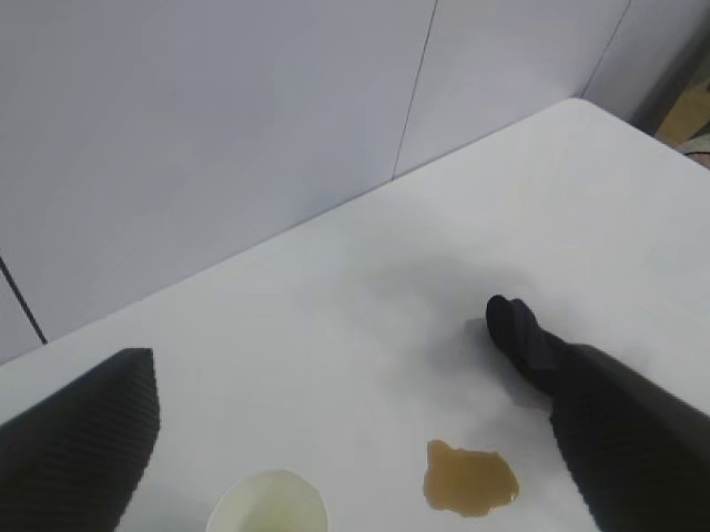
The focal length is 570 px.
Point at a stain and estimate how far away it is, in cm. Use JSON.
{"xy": [467, 482], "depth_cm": 43.8}
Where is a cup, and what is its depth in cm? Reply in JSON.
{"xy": [274, 501], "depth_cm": 39.8}
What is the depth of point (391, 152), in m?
0.622
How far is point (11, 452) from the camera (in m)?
0.079
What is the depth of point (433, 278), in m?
0.571
